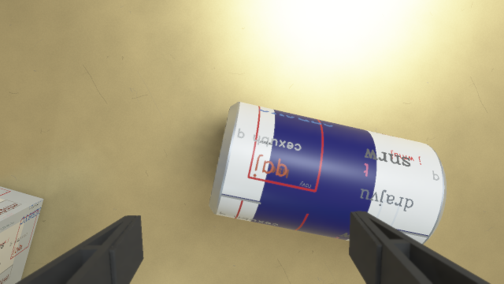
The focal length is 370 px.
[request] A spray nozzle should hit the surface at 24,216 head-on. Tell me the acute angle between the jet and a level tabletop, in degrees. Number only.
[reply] 0
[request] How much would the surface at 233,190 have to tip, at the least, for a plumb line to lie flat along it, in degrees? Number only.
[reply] 69
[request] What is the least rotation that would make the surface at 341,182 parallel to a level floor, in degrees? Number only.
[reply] 7
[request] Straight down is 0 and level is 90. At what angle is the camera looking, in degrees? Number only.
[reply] 7
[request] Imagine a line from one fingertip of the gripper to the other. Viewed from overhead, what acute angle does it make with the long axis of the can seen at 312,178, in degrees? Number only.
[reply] 13
